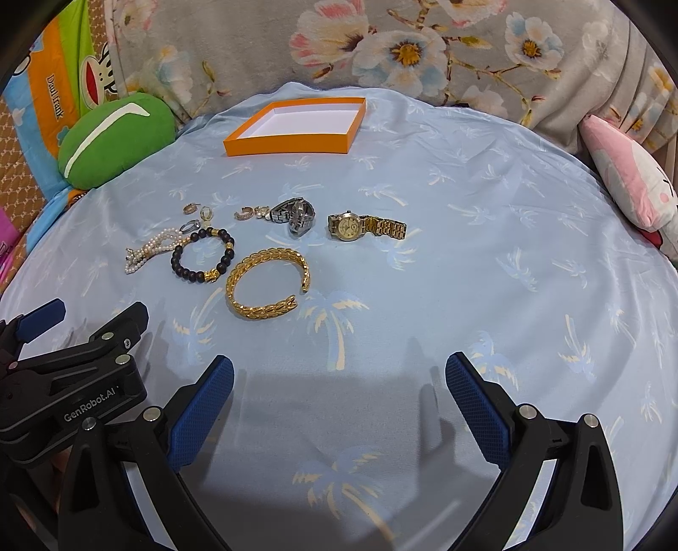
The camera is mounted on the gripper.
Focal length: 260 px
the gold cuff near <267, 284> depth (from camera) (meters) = 0.18
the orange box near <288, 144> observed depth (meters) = 0.34
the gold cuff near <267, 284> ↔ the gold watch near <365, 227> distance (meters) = 0.09
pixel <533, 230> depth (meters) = 0.22
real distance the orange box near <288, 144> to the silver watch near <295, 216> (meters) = 0.21
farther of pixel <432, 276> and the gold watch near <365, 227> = gold watch near <365, 227>
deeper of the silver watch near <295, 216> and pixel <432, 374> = silver watch near <295, 216>
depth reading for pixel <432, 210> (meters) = 0.24
